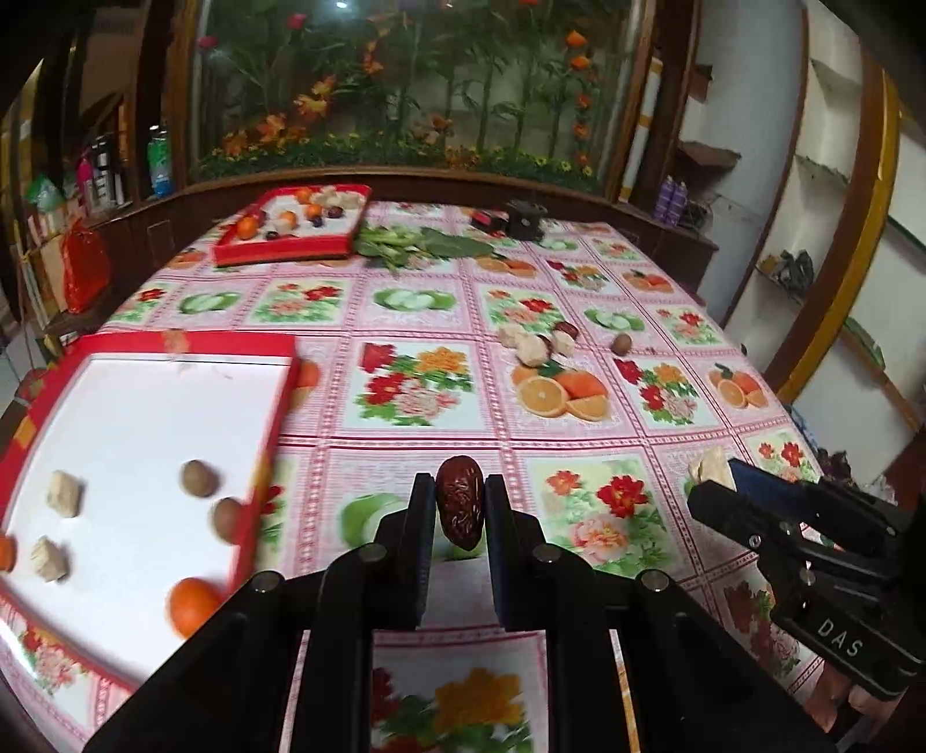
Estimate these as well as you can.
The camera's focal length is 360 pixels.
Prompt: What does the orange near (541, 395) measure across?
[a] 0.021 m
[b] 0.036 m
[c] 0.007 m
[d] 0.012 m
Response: b

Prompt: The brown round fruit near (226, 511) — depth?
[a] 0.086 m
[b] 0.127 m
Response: b

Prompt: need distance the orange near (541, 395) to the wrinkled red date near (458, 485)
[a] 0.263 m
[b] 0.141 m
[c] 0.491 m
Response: b

